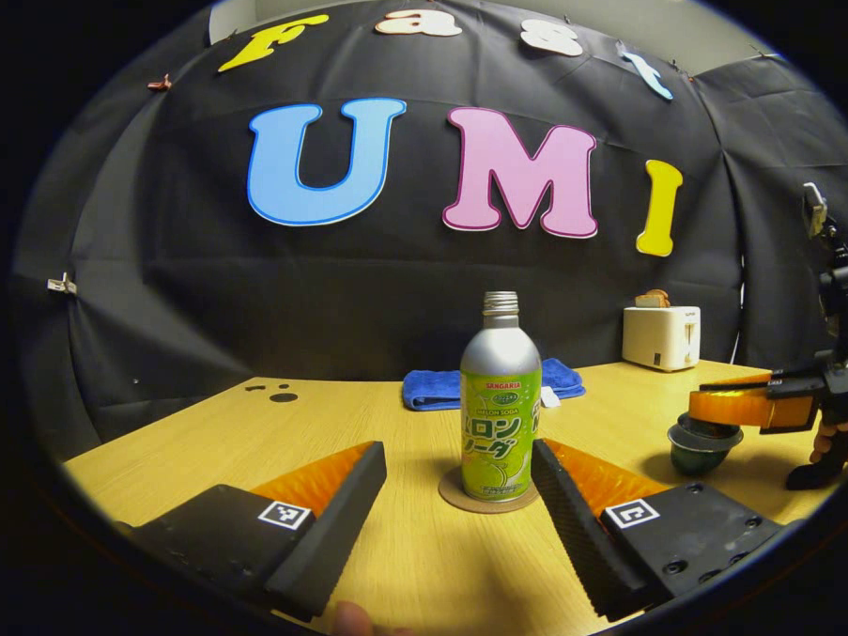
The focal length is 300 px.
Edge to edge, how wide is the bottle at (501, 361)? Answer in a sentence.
Width-wise, the bottle at (501, 361) comes in at 0.054 metres.
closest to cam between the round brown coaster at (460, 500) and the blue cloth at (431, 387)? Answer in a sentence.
When the round brown coaster at (460, 500) and the blue cloth at (431, 387) are compared by distance to the camera, the closer is the round brown coaster.
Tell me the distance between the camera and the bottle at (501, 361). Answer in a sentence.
The bottle at (501, 361) lies at roughly 0.191 metres from the camera.
